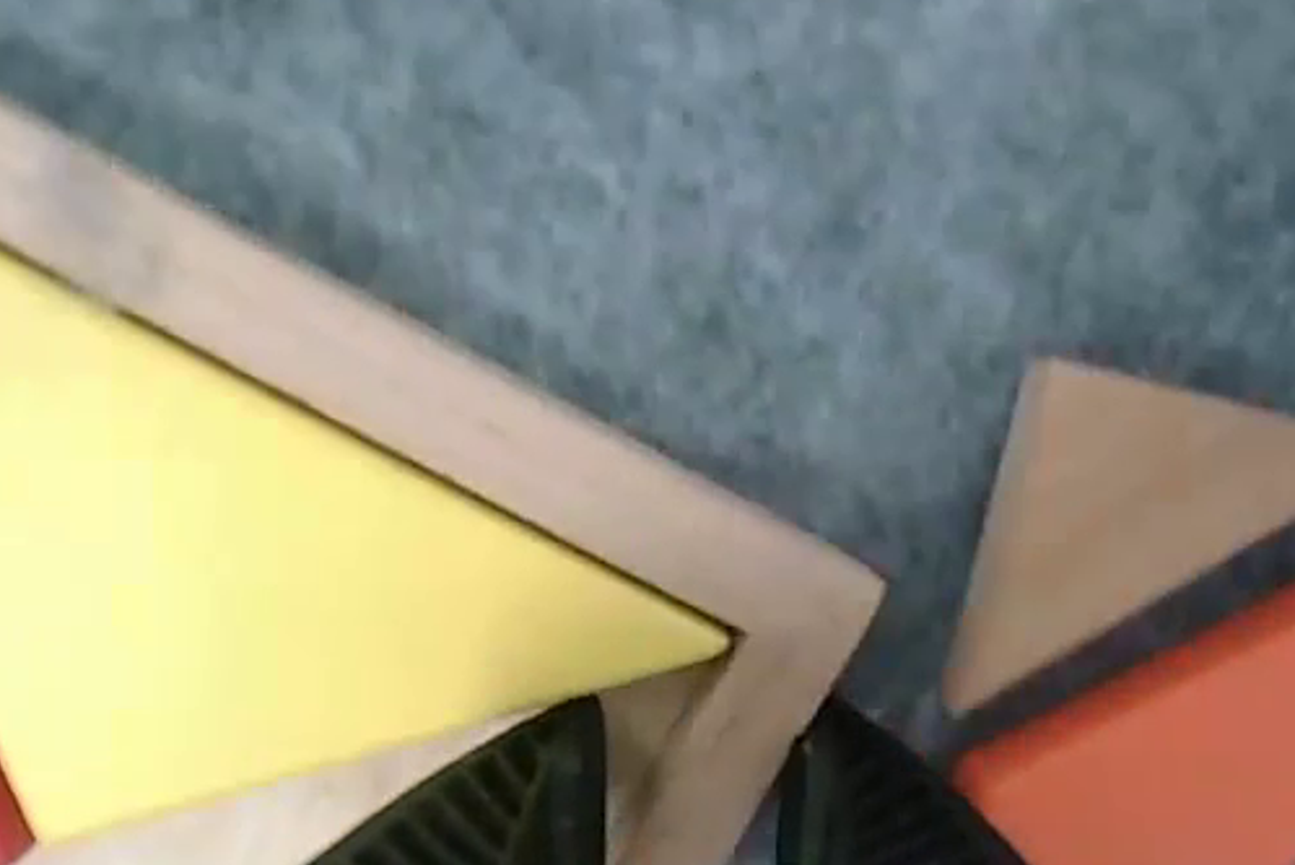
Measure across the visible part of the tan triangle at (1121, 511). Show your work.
Actual size ≈ 2.6 cm
Edges: (1034, 361), (1169, 592)
Size in pixels = sqrt((1169 - 1034)^2 + (592 - 361)^2) = 268 px
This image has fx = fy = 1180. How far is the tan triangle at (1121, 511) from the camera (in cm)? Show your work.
Depth = focal length * actual size / size in pixels = 1180 * 2.6 / 268 = 11.4 cm
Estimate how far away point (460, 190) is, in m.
0.112
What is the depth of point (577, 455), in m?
0.108
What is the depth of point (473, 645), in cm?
11.4
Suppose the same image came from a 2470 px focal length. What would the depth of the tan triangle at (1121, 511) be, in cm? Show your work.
Depth = focal length * actual size / size in pixels = 2470 * 2.6 / 268 = 24.0 cm
